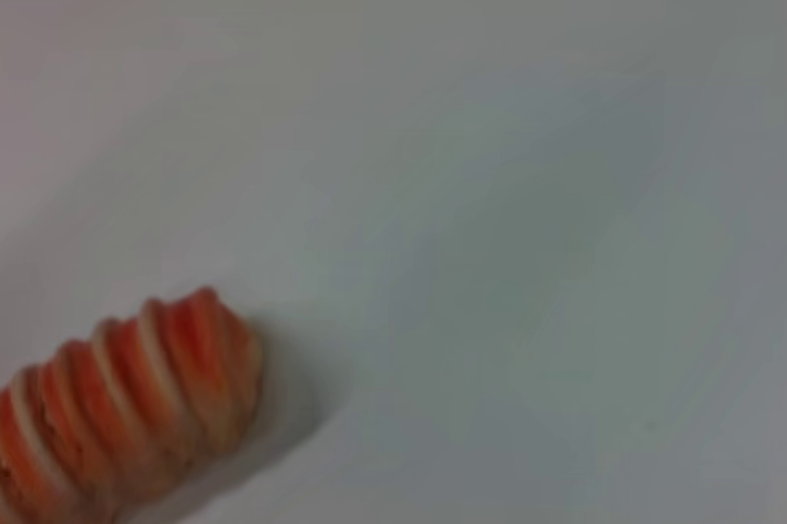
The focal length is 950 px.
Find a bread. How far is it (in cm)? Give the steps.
Location: (95, 436)
Edges: (47, 361), (136, 509)
Size in the image = √((136 − 47)² + (509 − 361)²) = 173 px
Actual size ≈ 5.8 cm
Distance = focal length × actual size ÷ size in the image = 950 × 5.8 ÷ 173 = 31.8 cm
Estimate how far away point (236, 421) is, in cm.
31.8
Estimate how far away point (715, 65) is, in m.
0.360
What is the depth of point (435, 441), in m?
0.312
